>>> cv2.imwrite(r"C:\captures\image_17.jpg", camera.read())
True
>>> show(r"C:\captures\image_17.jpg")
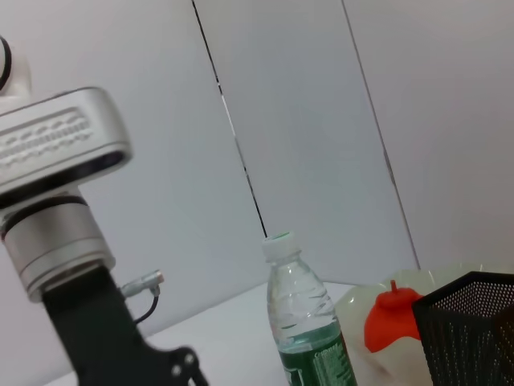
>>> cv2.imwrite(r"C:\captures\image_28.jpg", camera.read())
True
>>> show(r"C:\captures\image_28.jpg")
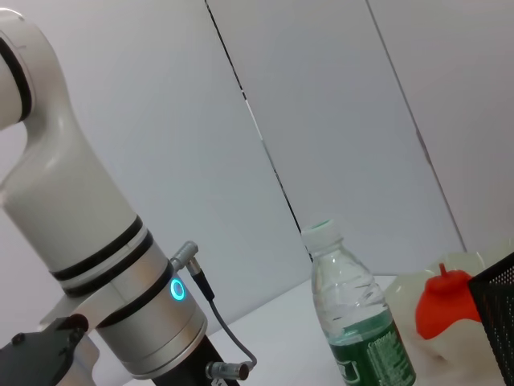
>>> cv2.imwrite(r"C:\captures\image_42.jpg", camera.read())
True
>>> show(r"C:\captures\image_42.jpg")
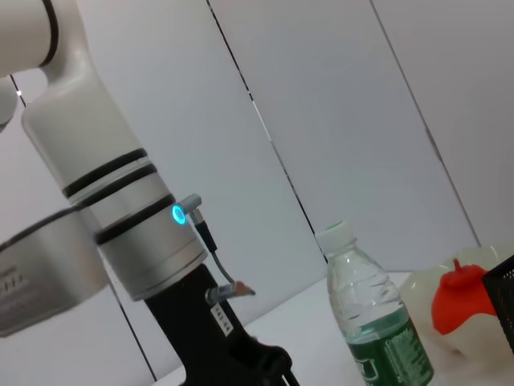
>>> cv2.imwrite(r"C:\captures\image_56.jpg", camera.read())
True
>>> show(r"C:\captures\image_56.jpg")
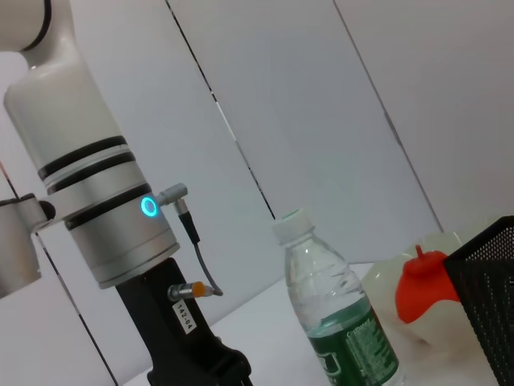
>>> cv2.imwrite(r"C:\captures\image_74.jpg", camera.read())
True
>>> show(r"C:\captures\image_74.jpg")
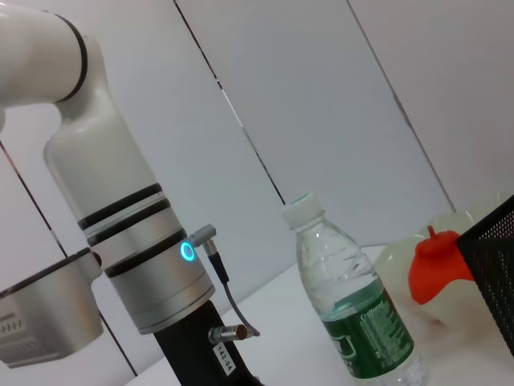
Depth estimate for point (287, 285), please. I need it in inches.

33.7 inches

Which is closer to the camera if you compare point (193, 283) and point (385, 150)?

point (193, 283)

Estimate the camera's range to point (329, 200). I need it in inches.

34.0 inches

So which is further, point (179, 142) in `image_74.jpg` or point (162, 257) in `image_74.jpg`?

point (179, 142) in `image_74.jpg`

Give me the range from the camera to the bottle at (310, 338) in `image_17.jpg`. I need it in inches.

16.2 inches

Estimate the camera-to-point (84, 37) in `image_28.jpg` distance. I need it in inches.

34.9 inches

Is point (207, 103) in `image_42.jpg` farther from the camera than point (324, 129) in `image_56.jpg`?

yes

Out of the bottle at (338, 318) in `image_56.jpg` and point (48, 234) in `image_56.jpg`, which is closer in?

the bottle at (338, 318) in `image_56.jpg`

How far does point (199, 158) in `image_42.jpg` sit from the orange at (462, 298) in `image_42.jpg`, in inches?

23.2 inches

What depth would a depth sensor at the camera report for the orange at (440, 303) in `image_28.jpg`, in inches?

19.0 inches

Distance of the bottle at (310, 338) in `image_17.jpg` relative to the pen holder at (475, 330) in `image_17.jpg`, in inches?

5.5 inches

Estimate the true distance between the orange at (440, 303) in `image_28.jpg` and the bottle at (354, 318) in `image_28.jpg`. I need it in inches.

5.3 inches

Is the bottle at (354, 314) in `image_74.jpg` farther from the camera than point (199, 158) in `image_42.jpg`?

no

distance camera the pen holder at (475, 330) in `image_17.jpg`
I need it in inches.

12.5 inches

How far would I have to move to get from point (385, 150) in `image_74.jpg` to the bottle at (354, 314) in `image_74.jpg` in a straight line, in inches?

14.3 inches

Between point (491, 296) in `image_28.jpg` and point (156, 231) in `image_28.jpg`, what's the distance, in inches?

26.2 inches

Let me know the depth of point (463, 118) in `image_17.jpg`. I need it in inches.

21.8 inches

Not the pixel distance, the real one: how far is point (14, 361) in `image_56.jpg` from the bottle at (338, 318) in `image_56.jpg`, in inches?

24.4 inches

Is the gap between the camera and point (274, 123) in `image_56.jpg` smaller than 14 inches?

no

